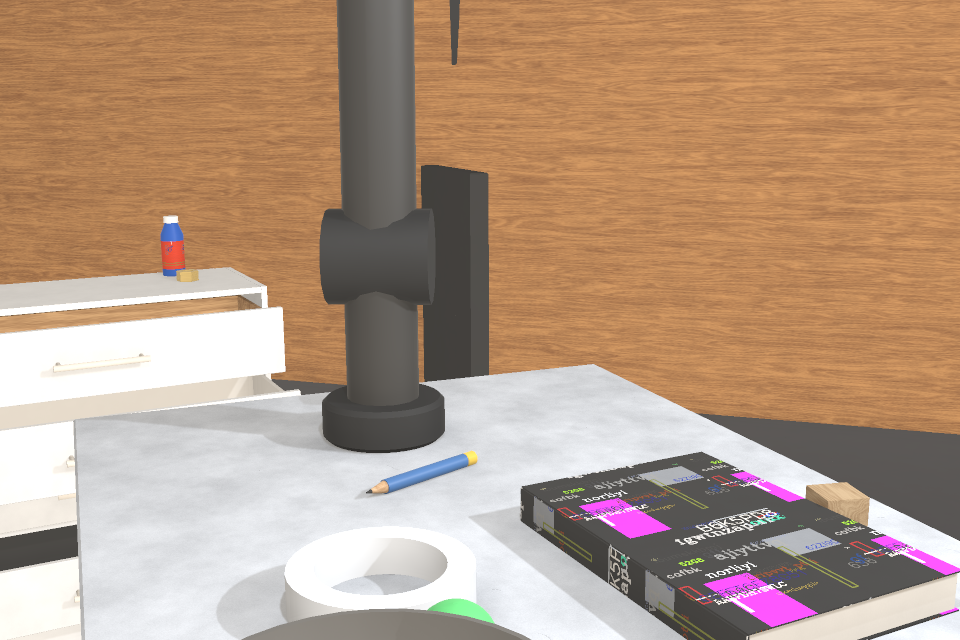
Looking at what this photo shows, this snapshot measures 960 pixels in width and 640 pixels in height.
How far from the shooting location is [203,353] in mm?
1866

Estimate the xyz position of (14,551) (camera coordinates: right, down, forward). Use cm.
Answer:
(-92.2, 45.9, 205.0)

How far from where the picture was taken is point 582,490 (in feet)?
2.293

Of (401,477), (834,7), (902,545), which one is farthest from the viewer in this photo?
(834,7)

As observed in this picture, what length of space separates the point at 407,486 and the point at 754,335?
2894 mm

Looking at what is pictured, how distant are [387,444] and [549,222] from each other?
9.299 feet

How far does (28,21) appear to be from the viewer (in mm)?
4095

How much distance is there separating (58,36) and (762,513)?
13.339 feet

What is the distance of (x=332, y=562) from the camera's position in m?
0.613

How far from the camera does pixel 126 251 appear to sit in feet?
13.681

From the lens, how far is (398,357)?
858 millimetres

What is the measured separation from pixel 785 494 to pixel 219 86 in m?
3.567

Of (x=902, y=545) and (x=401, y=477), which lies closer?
(x=902, y=545)

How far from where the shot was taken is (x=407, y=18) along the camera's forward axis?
823 millimetres

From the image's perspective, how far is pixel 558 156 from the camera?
11.719 feet

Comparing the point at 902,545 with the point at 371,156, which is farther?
the point at 371,156

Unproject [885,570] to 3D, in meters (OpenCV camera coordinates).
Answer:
(0.226, 0.140, 0.577)
